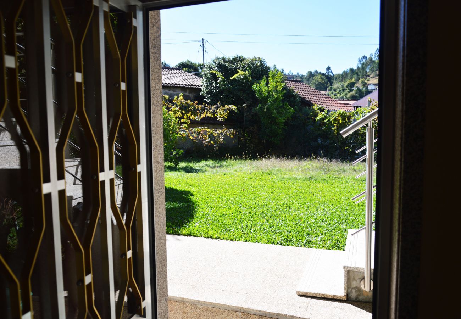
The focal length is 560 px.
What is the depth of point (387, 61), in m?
2.37
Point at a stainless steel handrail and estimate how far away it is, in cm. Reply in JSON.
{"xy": [368, 190], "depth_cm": 297.9}
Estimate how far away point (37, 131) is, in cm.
239.6
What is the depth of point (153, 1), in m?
2.62
